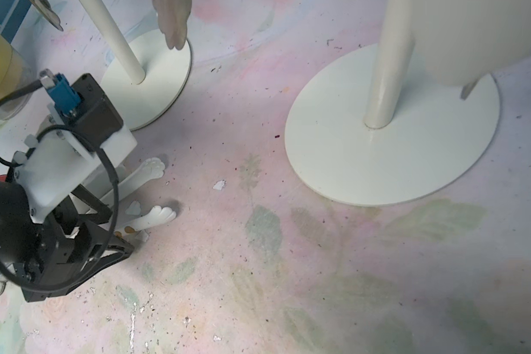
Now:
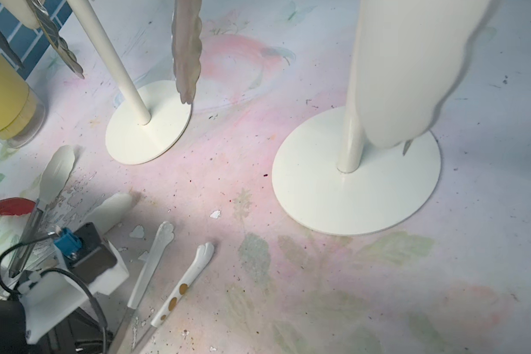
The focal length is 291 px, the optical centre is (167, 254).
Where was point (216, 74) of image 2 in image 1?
[219, 16]
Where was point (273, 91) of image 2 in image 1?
[287, 32]
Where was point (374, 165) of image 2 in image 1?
[412, 115]
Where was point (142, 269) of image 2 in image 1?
[140, 250]
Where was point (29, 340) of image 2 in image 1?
moved
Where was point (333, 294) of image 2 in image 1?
[357, 276]
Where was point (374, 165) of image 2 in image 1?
[412, 116]
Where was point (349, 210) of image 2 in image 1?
[378, 175]
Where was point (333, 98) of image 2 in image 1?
[361, 35]
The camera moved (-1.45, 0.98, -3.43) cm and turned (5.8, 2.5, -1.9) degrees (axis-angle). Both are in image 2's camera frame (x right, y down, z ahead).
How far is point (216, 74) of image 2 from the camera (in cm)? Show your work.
Same point in image 1: (219, 16)
Lens distortion: small, but non-square pixels can throw off triangulation
Estimated depth ≈ 41.4 cm
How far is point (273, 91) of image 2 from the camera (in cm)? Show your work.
Same point in image 1: (287, 32)
Lens distortion: small, but non-square pixels can throw off triangulation
Estimated depth ≈ 36.3 cm
